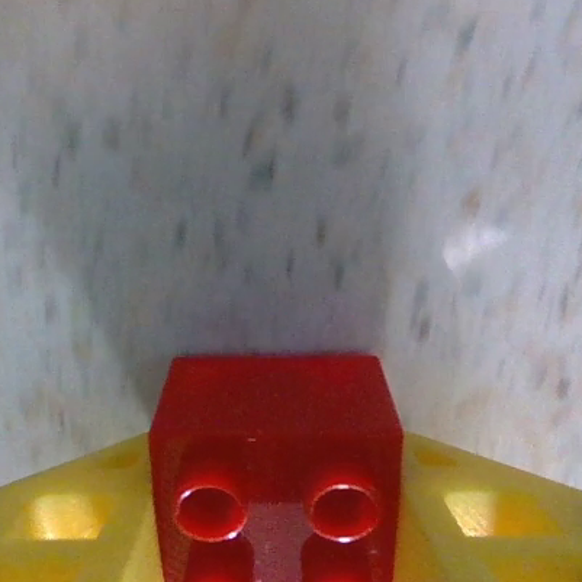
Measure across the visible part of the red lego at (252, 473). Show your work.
Physical span: about 3.2 cm
Endpoints: (153, 473), (399, 473)
Span in pixels = 399 - 153 = 246 px
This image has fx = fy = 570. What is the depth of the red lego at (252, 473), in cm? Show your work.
Distance = focal length * physical span / span in pixels = 570 * 3.2 / 246 = 7.4 cm
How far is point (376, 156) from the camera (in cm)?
7.9
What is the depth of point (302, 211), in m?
0.081
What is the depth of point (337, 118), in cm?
7.7
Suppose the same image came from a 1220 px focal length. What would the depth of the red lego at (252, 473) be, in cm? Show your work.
Distance = focal length * physical span / span in pixels = 1220 * 3.2 / 246 = 15.9 cm
